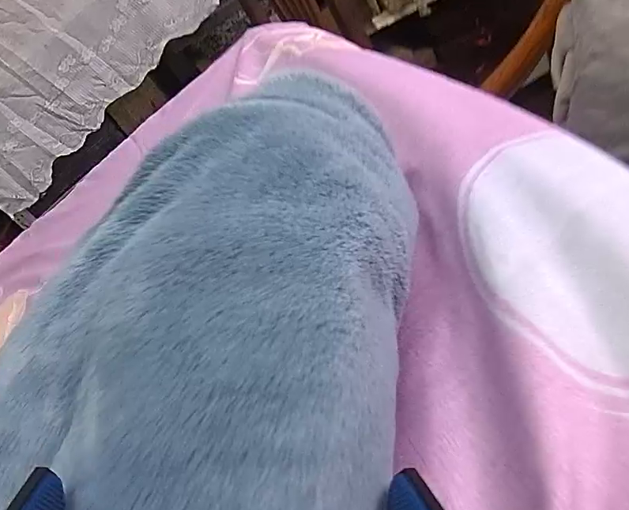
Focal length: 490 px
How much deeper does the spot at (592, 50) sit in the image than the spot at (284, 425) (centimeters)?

About 20.0 cm.

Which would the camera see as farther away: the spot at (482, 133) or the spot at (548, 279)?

The spot at (482, 133).

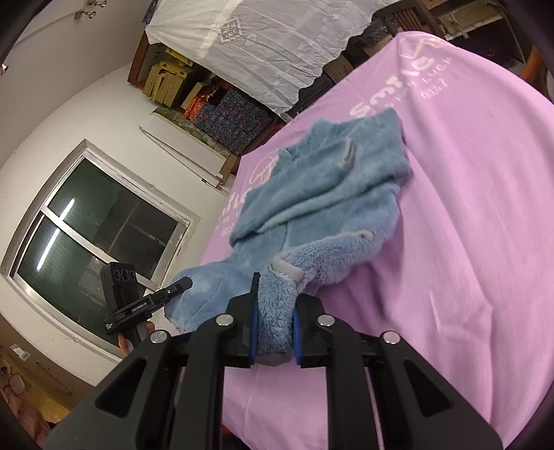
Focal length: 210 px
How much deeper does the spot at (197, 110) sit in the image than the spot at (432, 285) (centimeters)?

About 131.0 cm.

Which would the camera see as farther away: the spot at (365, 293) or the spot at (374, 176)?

The spot at (374, 176).

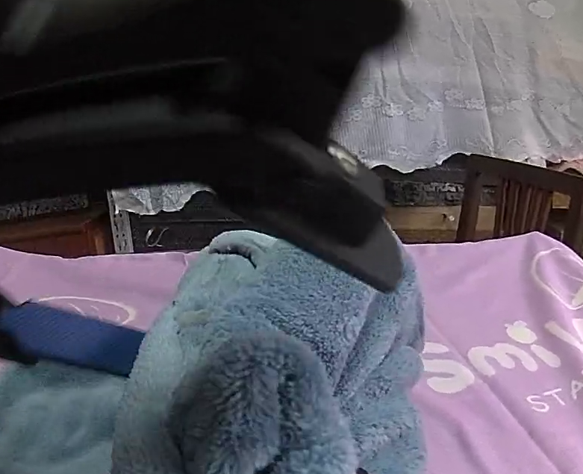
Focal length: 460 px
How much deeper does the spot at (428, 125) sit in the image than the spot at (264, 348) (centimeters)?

About 100.3 cm.

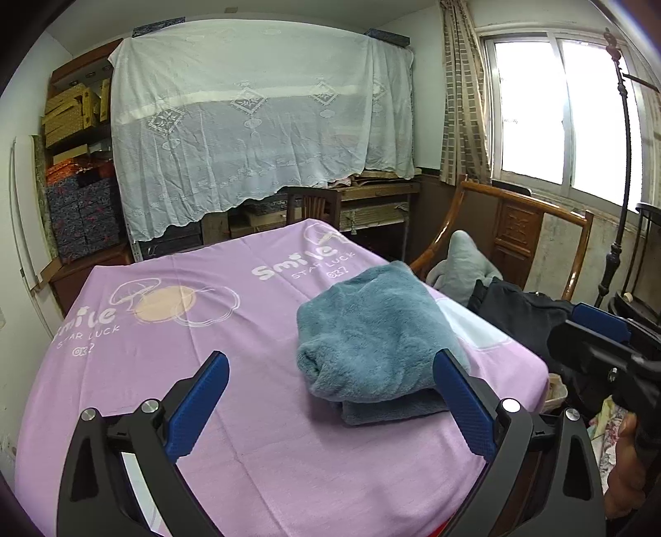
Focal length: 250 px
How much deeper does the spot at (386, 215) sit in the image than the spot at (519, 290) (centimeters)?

About 110.4 cm.

